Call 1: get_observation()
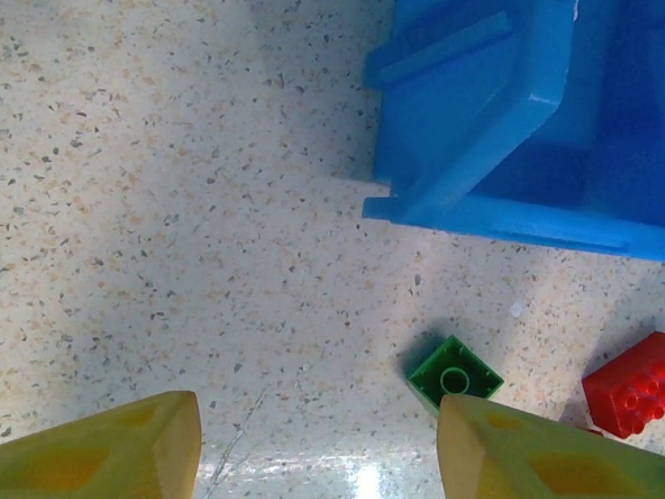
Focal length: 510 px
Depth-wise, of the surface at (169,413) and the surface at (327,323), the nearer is the surface at (169,413).
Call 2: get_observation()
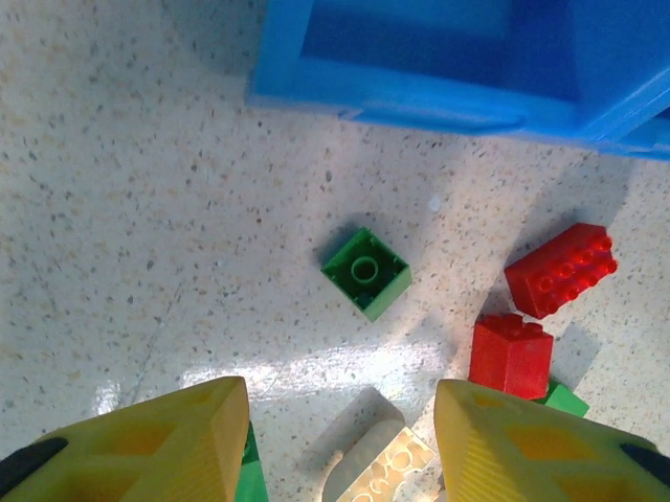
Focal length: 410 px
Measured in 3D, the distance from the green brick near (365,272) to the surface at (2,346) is 16.5 centimetres.
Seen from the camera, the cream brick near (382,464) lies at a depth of 22.2 centimetres.
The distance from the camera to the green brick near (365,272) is 20.3 centimetres.
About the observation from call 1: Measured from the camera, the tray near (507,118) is 13.1 centimetres away.
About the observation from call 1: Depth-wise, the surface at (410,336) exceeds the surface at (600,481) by 18.4 centimetres.
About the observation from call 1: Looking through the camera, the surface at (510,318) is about 27.4 centimetres away.
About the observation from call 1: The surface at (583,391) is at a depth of 29.8 centimetres.
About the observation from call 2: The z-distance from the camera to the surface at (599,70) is 16.4 centimetres.
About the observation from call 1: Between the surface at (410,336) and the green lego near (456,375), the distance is 2.8 centimetres.
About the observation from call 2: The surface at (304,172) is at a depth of 20.1 centimetres.
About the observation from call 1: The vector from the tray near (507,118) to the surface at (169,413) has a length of 10.5 centimetres.
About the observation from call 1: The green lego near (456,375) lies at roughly 24.6 centimetres from the camera.
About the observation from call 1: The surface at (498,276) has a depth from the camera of 26.8 centimetres.
